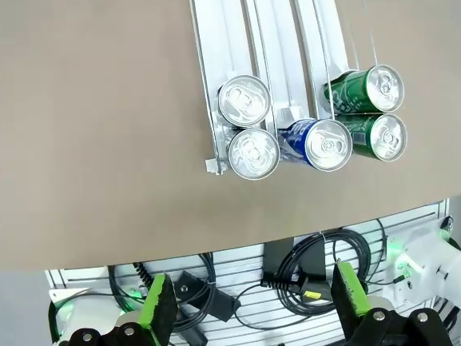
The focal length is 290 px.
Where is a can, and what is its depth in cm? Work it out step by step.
Location: (316, 143)
Endpoints: (314, 167), (316, 120)
Size in pixels = sqrt((316 - 314)^2 + (167 - 120)^2) = 47 px
Physical size: about 4.6 cm
Depth = focal length * physical size / size in pixels = 290 * 4.6 / 47 = 28.4 cm
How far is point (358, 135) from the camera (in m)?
0.299
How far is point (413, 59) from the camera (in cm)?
39.8
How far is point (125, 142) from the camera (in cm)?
38.8
